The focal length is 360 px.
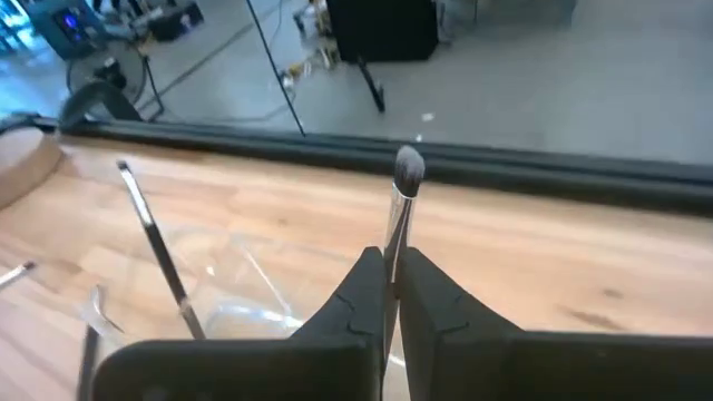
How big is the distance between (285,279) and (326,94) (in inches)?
81.45

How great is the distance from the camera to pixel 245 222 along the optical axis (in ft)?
1.005

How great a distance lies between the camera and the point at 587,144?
4.692 ft

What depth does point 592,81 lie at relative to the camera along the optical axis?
1697 millimetres

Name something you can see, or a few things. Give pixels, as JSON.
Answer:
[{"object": "brush", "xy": [403, 212]}]

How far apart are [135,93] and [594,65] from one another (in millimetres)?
2885

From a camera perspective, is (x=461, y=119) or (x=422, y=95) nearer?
(x=461, y=119)

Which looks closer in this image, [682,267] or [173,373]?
[173,373]

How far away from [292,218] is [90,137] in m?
0.387

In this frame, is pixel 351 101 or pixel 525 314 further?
pixel 351 101

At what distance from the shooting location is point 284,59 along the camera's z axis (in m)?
2.710

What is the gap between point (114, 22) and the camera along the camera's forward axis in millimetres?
3864

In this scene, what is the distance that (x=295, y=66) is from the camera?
8.486 ft

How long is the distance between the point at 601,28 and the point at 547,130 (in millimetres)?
1002

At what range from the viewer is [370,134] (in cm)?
180.9

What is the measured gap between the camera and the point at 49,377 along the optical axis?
242 millimetres

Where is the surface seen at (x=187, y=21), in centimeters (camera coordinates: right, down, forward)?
(-183.4, -200.6, 396.3)

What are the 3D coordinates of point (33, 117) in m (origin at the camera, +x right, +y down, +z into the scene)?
(-0.481, -0.129, 0.538)
